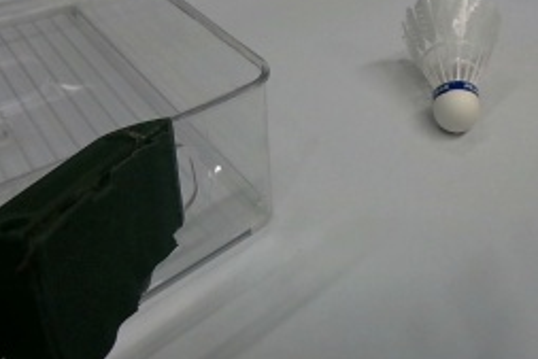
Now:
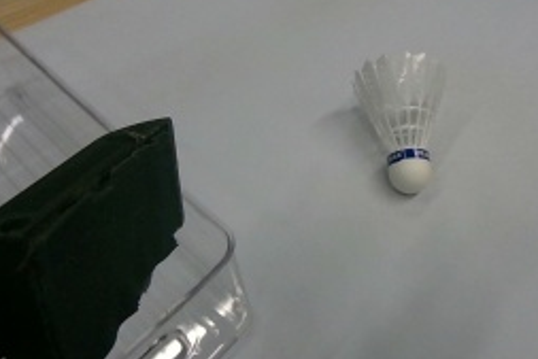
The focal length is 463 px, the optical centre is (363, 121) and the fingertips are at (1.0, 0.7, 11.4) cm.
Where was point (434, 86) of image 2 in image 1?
[489, 28]
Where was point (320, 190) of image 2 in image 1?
[358, 120]
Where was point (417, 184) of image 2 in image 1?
[464, 121]
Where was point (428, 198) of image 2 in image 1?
[473, 141]
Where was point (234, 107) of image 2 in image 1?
[280, 46]
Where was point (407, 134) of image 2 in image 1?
[457, 69]
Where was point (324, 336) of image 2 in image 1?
[347, 245]
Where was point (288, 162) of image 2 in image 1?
[328, 94]
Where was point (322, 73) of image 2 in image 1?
[371, 30]
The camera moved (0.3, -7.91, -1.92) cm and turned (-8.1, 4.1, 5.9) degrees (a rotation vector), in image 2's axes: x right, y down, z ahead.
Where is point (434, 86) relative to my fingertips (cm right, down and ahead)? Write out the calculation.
Match in image 1: (489, 28)
Lens distortion: small
Corrected for the turn = (489, 28) rotated by (8.1, -4.1, -5.9) degrees = (445, -52)
Shift in y = -52 - 86 = -138 px
Pixels from centre = -52 - 121 = -173 px
Depth = (focal length * move down - pixels from centre * move ahead) / shift = (463 * (-7.91) - (-173) * (-1.92)) / (-138) = (-3662.33 - 332.16) / (-138) = -3994.49 / (-138) = 28.9 cm
Right of the camera = (x - centre x) * depth / focal length = (434 - 363) * 28.9 / 463 = 4.4 cm
Down from the camera = (y - centre y) * depth / focal length = (86 - 121) * 28.9 / 463 = -2.2 cm
Offset = (right, down, depth) - fingertips = (4.4, -2.2, 28.9) - (1.0, 0.7, 11.4) = (3.4, -2.9, 17.5) cm
Would the fingertips close on that exact spot? no
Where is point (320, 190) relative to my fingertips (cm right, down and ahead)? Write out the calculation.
Match in image 1: (358, 120)
Lens distortion: small
Corrected for the turn = (358, 120) rotated by (8.1, -4.1, -5.9) degrees = (321, 56)
Shift in y = 56 - 190 = -134 px
Pixels from centre = 56 - 121 = -65 px
Depth = (focal length * move down - pixels from centre * move ahead) / shift = (463 * (-7.91) - (-65) * (-1.92)) / (-134) = (-3662.33 - 124.8) / (-134) = -3787.13 / (-134) = 28.3 cm
Right of the camera = (x - centre x) * depth / focal length = (320 - 363) * 28.3 / 463 = -2.6 cm
Down from the camera = (y - centre y) * depth / focal length = (190 - 121) * 28.3 / 463 = 4.2 cm
Offset = (right, down, depth) - fingertips = (-2.6, 4.2, 28.3) - (1.0, 0.7, 11.4) = (-3.6, 3.5, 16.9) cm
Would the fingertips close on that exact spot? no
